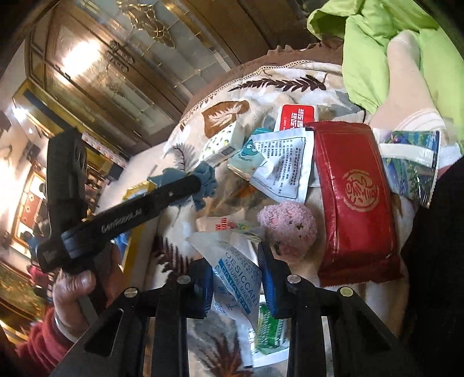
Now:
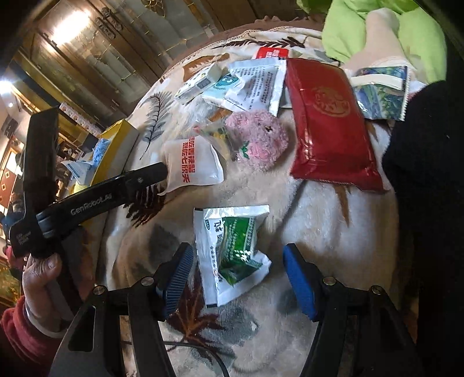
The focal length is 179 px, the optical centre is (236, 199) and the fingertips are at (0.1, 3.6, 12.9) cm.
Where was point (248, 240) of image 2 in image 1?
[279, 330]
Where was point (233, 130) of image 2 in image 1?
[265, 229]
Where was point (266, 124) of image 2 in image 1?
[297, 221]
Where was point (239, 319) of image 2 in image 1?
[268, 373]
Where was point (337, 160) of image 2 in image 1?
[361, 256]
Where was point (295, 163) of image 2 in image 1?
[322, 263]
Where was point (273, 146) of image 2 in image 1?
[303, 242]
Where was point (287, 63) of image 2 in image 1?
[315, 134]
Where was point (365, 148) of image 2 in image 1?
[389, 241]
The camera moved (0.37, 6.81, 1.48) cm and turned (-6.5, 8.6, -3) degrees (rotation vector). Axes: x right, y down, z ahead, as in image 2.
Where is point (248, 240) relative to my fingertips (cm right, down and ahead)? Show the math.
Match in image 1: (279, 330)
Lens distortion: too large to triangulate
Depth ≈ 11.1 cm
Right of the camera = (x − centre x) × depth ÷ focal length = (248 − 236) × 11.1 ÷ 179 = 0.7 cm
Down from the camera = (y − centre y) × depth ÷ focal length = (240 − 199) × 11.1 ÷ 179 = 2.5 cm
Offset = (right, down, depth) − fingertips = (0.7, 2.5, 11.1) − (0.1, 3.6, 12.9) = (0.6, -1.1, -1.8) cm
Between the fingers? maybe
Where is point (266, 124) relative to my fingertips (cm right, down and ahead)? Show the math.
Match in image 1: (297, 221)
Lens distortion: too large to triangulate
Depth ≈ 14.1 cm
Right of the camera ≈ 2.5 cm
Down from the camera ≈ -6.4 cm
Offset = (right, down, depth) − fingertips = (2.5, -6.4, 14.1) − (0.1, 3.6, 12.9) = (2.4, -10.0, 1.2) cm
Between the fingers? no
